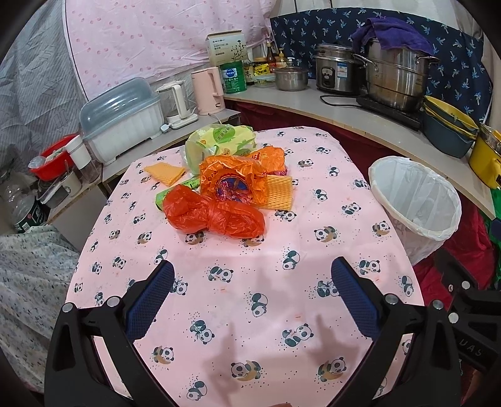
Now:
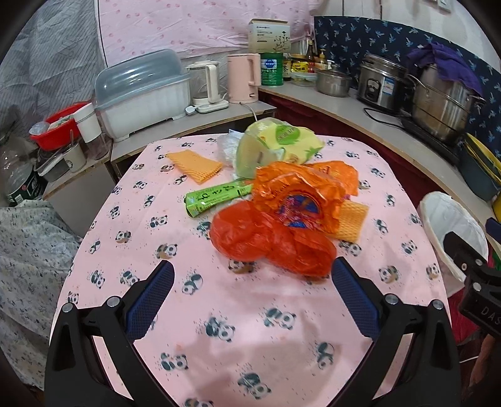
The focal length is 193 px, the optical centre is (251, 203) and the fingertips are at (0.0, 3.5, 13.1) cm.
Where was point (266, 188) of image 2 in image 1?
[203, 177]
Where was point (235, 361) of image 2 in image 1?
[188, 311]
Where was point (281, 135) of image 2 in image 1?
[219, 136]
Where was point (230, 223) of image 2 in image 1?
[172, 202]
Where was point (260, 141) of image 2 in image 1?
[198, 144]
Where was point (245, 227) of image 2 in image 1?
[179, 202]
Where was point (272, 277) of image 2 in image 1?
[216, 244]
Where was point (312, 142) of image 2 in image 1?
[246, 136]
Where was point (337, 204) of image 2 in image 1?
[253, 177]
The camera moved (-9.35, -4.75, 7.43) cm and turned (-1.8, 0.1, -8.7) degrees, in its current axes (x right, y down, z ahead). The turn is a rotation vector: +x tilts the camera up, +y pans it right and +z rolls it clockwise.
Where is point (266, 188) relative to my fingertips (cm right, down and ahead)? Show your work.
Same point in image 1: (203, 177)
Lens distortion: small
With the camera's turn undone = (203, 177) rotated by (1.8, -0.1, 8.7) degrees = (207, 164)
Disparity in x = 207 - 266 = -59 px
Pixels from centre = 207 - 251 = -44 px
Depth = (focal length * move right - pixels from centre * move ahead) / disparity = (193 * (-9.35) - (-44) * 7.43) / (-59) = (-1804.55 - (-326.92)) / (-59) = -1477.63 / (-59) = 25.0 cm
Right of the camera ≈ 2.0 cm
Down from the camera ≈ -1.8 cm
Offset = (right, down, depth) - fingertips = (2.0, -1.8, 25.0) - (0.0, 3.5, 13.1) = (2.0, -5.3, 11.9) cm
Would the fingertips close on that exact spot? no
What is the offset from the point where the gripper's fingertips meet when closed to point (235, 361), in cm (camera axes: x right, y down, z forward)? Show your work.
Same point in image 1: (188, 311)
Lens distortion: too large to triangulate
Estimated depth ≈ 16.0 cm
Right of the camera ≈ -1.7 cm
Down from the camera ≈ 17.6 cm
Offset = (right, down, depth) - fingertips = (-1.7, 17.6, 16.0) - (0.0, 3.5, 13.1) = (-1.7, 14.1, 2.9) cm
Would the fingertips close on that exact spot? no
